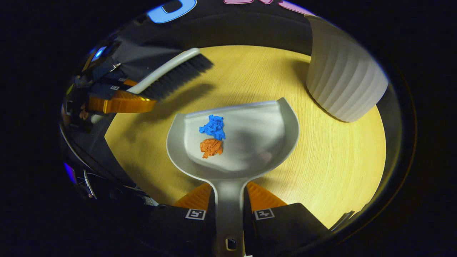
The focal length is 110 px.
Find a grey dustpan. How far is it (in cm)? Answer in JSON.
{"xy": [257, 142], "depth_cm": 16.0}
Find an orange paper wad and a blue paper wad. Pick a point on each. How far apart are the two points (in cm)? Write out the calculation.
Orange paper wad: pixel (211, 147), depth ≈ 17.0 cm
Blue paper wad: pixel (213, 127), depth ≈ 18.0 cm
Gap in the image plane ≈ 3.5 cm
Depth gap = 18.0 − 17.0 = 1.0 cm
Total distance = √(gap in the image plane² + depth gap²) = √(3.5² + 1.0²) = 3.6 cm
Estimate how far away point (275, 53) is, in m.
0.299
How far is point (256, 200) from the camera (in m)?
0.086
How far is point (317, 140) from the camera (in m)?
0.147
